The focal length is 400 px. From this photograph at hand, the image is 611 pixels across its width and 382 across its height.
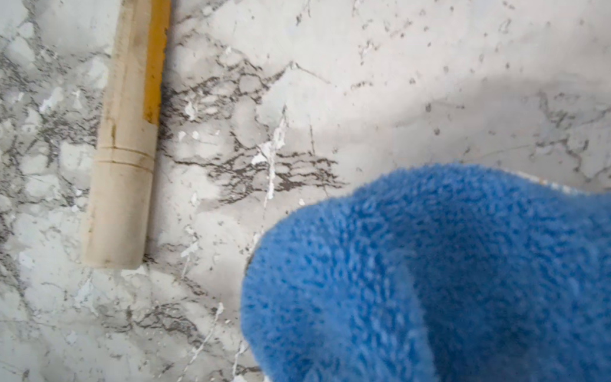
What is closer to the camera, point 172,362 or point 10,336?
point 172,362

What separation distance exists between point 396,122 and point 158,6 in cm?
13.5

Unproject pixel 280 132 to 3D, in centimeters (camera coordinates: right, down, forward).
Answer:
(-0.8, -2.2, 17.6)

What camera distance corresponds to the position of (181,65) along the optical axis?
0.709 ft

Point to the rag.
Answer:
(478,345)

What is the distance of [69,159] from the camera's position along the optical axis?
0.827 feet

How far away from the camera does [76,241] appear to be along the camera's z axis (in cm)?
23.6

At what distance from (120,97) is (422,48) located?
0.136m

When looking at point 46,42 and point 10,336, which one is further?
point 46,42

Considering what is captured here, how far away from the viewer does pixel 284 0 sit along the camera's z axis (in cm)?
18.8

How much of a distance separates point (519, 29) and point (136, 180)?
168 millimetres

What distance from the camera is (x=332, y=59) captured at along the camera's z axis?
168 millimetres

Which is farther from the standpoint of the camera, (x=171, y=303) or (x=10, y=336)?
(x=10, y=336)

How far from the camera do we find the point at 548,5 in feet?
0.413

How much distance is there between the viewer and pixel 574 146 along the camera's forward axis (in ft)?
0.371

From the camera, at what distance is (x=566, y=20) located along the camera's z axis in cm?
12.2

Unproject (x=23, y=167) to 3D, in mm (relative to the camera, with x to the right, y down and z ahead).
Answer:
(-166, -11, 275)

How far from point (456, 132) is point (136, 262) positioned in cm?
14.9
